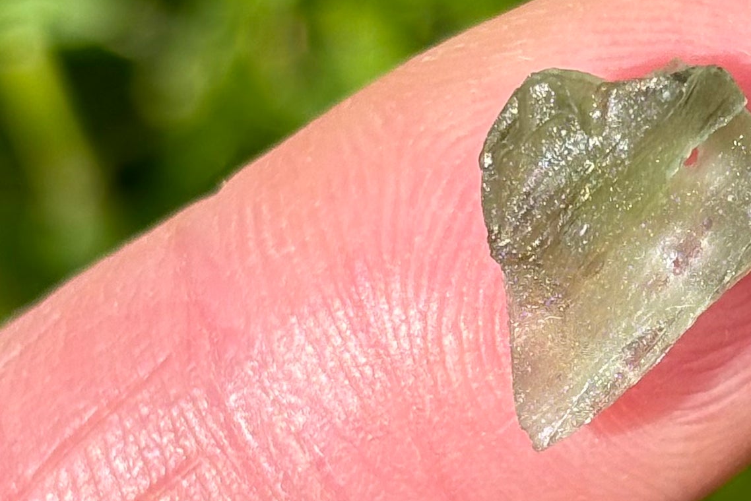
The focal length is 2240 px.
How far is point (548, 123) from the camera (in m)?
0.071
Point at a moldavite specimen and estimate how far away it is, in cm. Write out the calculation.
Pixel: (628, 224)
Edges: (513, 386), (740, 89)
Size in pixels = √((740 - 513)² + (386 - 89)²) = 374 px
Physical size ≈ 1.2 cm
Depth = focal length · physical size / size in pixels = 2240 · 1.2 / 374 = 7.2 cm
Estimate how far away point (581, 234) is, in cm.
7.3
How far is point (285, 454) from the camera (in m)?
0.074
